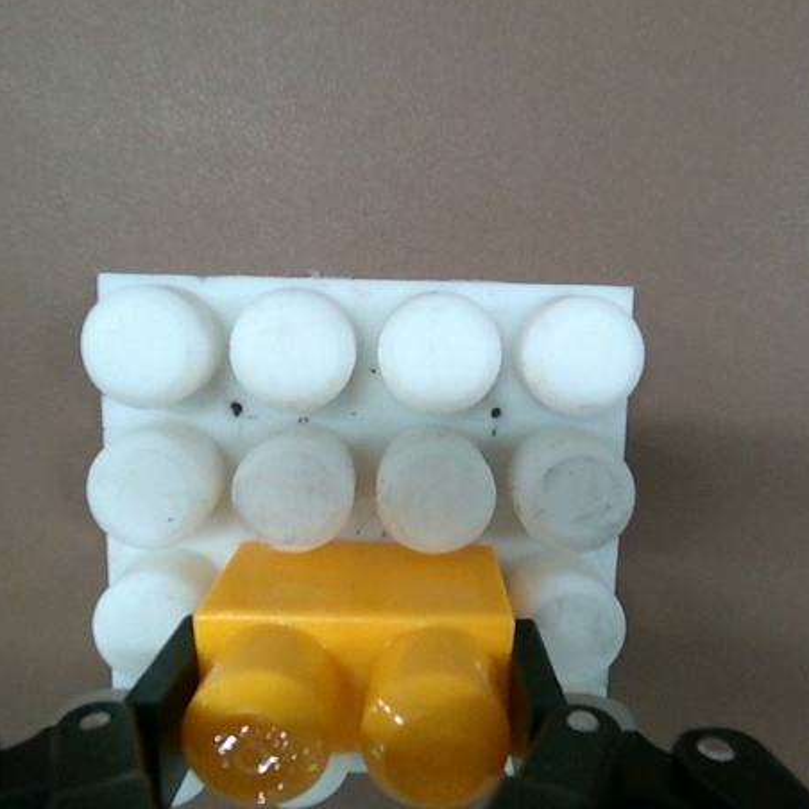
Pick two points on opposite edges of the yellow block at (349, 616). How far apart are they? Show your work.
True span: about 4.4 cm
Opposite edges: (348, 750), (350, 542)
Apparent span = sqrt((350 - 348)^2 + (750 - 542)^2) = 208 px
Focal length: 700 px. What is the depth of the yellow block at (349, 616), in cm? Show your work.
Depth = focal length * true span / apparent span = 700 * 4.4 / 208 = 14.8 cm
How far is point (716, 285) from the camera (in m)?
0.174
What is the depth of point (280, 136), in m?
0.167
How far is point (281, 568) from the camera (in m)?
0.149
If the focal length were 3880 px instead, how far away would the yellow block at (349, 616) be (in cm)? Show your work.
Depth = focal length * true span / apparent span = 3880 * 4.4 / 208 = 82.1 cm
